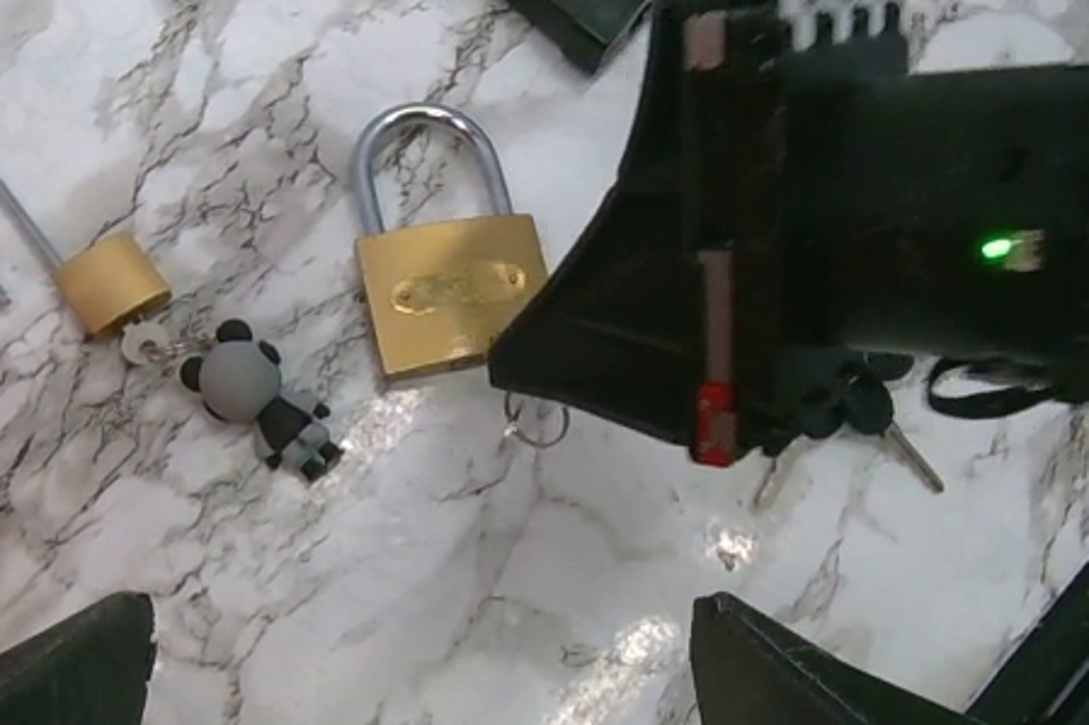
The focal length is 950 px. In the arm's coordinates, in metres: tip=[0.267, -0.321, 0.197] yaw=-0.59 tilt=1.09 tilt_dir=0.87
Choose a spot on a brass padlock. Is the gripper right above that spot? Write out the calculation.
Brass padlock: at (445, 282)
Where the gripper would land: (337, 662)
Offset right in the image ≈ 0.033 m
Offset up in the image ≈ 0.130 m
Image right, in the arm's axes = (cos(yaw), sin(yaw)) = (cos(-0.59), sin(-0.59)) = (0.831, -0.556)
Image up, in the arm's axes = (-sin(yaw), cos(yaw)) = (0.556, 0.831)
Move = offset right × image right + offset up × image up = 0.033 × (0.831, -0.556) + 0.130 × (0.556, 0.831) = (0.100, 0.090) m
Target = tip + move = (0.267, -0.321) + (0.100, 0.090) = (0.367, -0.231) m
Distance to move = √(0.100² + 0.090²) = 0.135 m
Lined up (within 0.02 m)? 0.135 ≥ 0.02, so no
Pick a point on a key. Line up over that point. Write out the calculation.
Key: at (871, 408)
Where the gripper would land: (337, 662)
Offset right in the image ≈ 0.203 m
Offset up in the image ≈ 0.097 m
Image right, in the arm's axes = (cos(yaw), sin(yaw)) = (cos(-0.59), sin(-0.59)) = (0.831, -0.556)
Image up, in the arm's axes = (-sin(yaw), cos(yaw)) = (0.556, 0.831)
Move = offset right × image right + offset up × image up = 0.203 × (0.831, -0.556) + 0.097 × (0.556, 0.831) = (0.223, -0.032) m
Target = tip + move = (0.267, -0.321) + (0.223, -0.032) = (0.490, -0.353) m
Distance to move = √(0.223² + (-0.032)²) = 0.225 m
Lined up before the move (within 0.02 m)? 0.225 ≥ 0.02, so no
